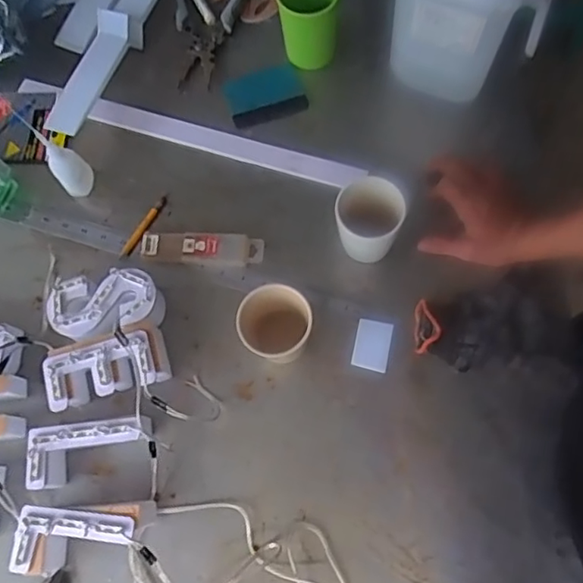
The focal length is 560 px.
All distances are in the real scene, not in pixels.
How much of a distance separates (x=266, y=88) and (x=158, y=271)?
294 millimetres

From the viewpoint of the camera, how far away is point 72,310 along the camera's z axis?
0.637 meters

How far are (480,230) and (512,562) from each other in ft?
1.132

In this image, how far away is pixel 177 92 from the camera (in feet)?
2.483

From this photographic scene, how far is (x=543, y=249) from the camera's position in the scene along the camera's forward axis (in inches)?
23.01

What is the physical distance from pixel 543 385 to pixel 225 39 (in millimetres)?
612

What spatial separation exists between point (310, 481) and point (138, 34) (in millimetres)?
625

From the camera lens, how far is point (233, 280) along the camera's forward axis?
2.188 feet

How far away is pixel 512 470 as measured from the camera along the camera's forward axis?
571 millimetres

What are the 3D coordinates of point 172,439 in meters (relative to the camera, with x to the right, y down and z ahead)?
(-0.125, 0.158, 0.614)

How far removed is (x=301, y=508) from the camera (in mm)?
585

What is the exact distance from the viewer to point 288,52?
2.446ft

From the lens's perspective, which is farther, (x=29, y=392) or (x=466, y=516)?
(x=29, y=392)

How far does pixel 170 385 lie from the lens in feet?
2.078

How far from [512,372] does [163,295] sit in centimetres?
40.3

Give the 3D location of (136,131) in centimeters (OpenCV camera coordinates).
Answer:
(-19.9, -20.9, 74.5)

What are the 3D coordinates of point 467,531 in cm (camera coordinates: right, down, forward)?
(18.1, 24.6, 56.5)

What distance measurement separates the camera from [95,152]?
2.439 ft

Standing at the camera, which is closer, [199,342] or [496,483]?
[496,483]

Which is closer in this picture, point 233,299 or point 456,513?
point 456,513

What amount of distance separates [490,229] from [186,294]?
13.99 inches
